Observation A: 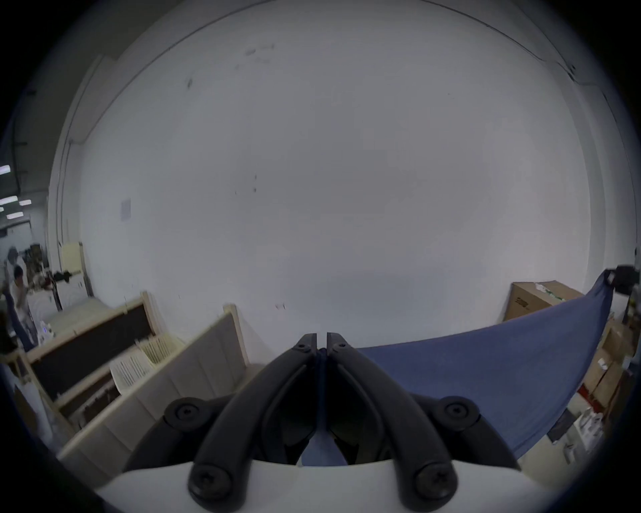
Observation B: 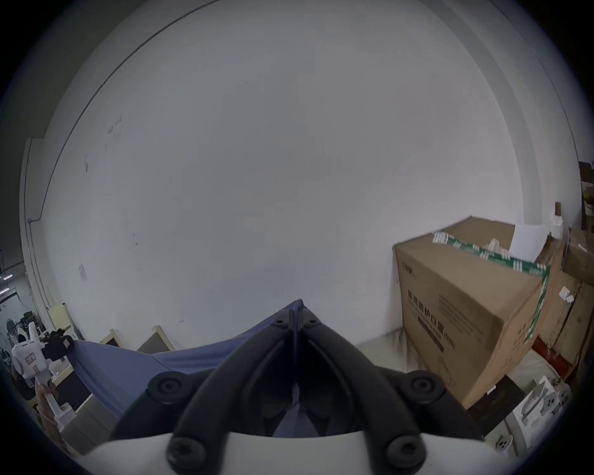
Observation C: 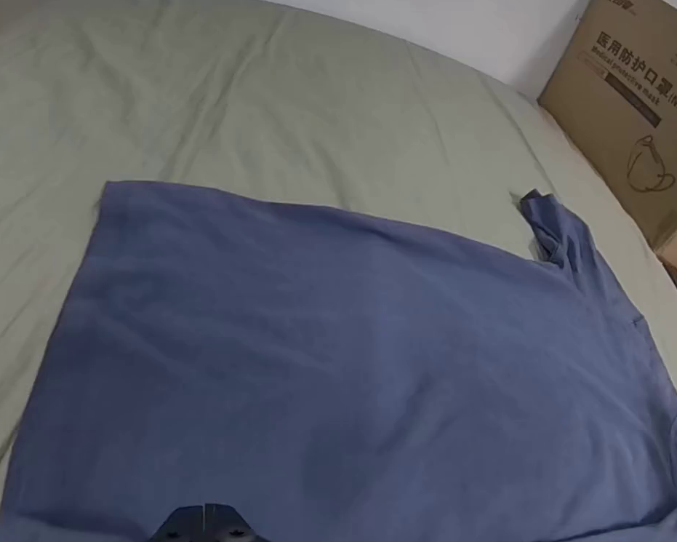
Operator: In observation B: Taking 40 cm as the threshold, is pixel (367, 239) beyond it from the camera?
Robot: Yes
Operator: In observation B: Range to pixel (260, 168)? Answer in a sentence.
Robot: From where the picture was taken, pixel (260, 168) is about 72 cm away.
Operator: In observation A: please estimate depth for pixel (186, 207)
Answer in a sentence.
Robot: The range from the camera to pixel (186, 207) is 85 cm.
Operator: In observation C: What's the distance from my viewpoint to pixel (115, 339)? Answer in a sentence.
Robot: Pixel (115, 339) lies at roughly 20 cm from the camera.
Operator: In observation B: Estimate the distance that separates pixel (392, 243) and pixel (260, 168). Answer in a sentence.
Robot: Measured in 3D, the distance from pixel (392, 243) to pixel (260, 168) is 68 cm.
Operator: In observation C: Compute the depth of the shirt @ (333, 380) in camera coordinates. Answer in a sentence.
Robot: The distance from the camera to the shirt @ (333, 380) comes out to 24 cm.
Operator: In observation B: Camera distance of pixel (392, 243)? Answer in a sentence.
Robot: The distance from the camera to pixel (392, 243) is 76 cm.
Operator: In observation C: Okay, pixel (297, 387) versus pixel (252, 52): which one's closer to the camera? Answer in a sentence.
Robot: Looking at pixel (297, 387) and pixel (252, 52), the camera sits closer to pixel (297, 387).
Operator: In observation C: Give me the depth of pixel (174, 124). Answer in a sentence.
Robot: Seen from the camera, pixel (174, 124) lies at a depth of 36 cm.
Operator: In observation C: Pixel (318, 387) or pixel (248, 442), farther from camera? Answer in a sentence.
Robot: Comparing pixel (248, 442) and pixel (318, 387), the more distant object is pixel (318, 387).
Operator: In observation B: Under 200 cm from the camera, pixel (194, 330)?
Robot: Yes
